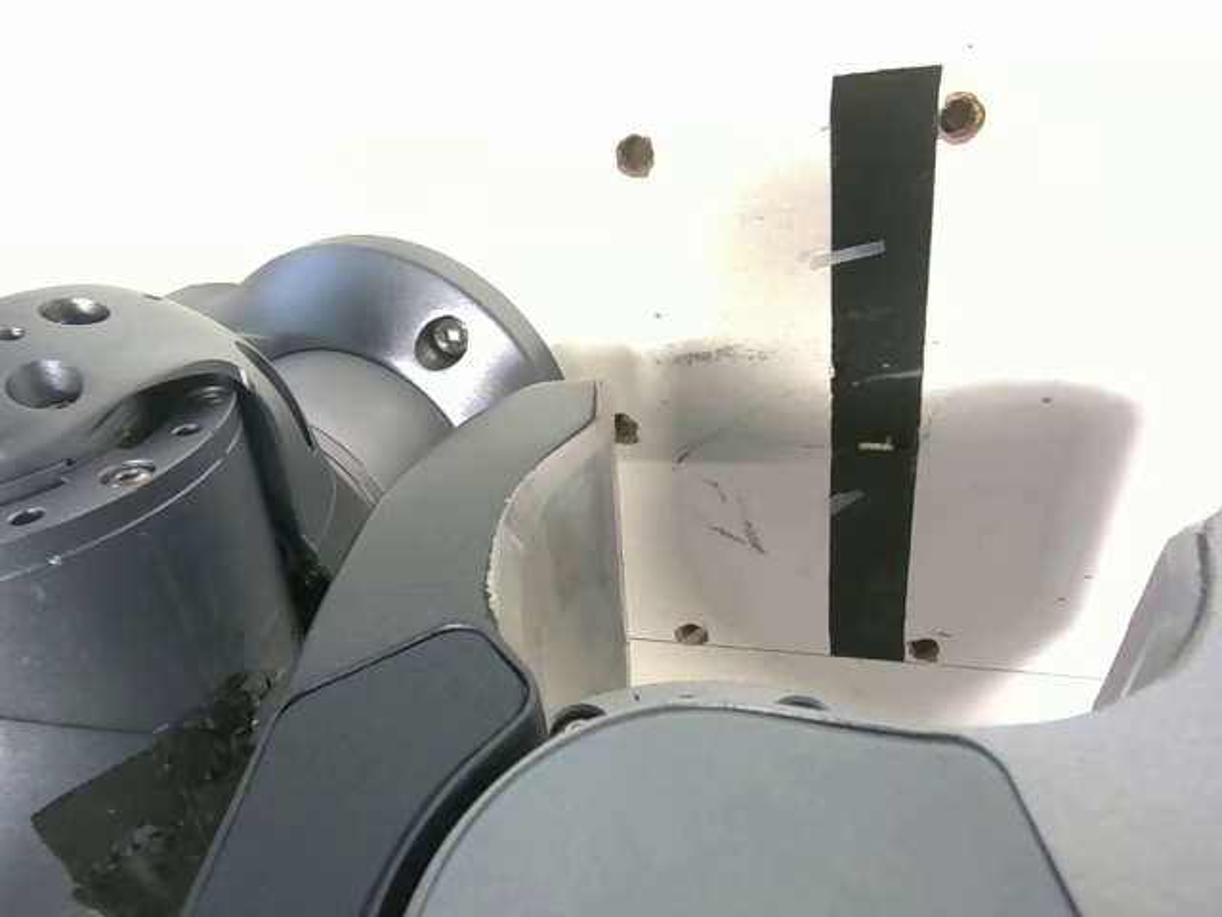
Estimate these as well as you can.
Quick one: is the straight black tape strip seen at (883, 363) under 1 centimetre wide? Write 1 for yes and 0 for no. 0
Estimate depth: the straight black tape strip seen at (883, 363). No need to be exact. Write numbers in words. seventeen centimetres
